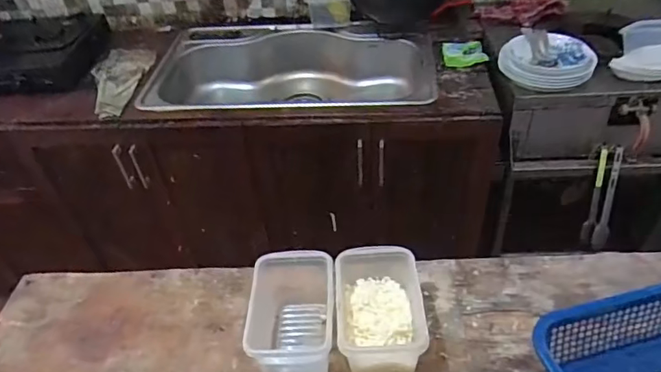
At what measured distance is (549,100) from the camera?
1.203m

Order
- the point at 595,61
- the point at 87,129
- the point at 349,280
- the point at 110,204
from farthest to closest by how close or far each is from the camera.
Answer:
1. the point at 110,204
2. the point at 87,129
3. the point at 595,61
4. the point at 349,280

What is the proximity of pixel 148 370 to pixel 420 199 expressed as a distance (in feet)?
2.849

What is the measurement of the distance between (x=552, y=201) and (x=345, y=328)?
0.943 metres

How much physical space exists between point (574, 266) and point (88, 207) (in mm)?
1371

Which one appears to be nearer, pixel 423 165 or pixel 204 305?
pixel 204 305

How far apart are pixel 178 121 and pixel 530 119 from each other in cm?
90.9

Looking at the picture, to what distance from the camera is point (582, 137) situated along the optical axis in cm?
126.0

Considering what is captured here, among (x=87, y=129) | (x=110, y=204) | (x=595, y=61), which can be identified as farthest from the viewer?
(x=110, y=204)

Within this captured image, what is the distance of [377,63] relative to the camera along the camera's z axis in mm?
1545

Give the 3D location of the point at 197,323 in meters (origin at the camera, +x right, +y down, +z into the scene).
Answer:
(-0.194, 0.201, 0.721)

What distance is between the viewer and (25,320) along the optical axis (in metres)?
0.737

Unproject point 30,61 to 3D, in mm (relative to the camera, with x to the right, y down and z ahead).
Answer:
(-917, -381, 1511)

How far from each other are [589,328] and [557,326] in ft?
0.154

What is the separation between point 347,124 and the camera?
4.205 feet

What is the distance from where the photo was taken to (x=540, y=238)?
4.617 feet

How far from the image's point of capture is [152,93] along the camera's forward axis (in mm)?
1411

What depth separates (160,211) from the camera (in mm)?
1518

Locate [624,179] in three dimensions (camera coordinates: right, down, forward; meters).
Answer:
(0.848, -0.018, 1.427)

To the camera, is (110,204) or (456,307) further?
(110,204)

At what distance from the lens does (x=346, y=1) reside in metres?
1.575

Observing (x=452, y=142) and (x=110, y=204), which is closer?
(x=452, y=142)

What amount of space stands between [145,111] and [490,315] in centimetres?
105.9
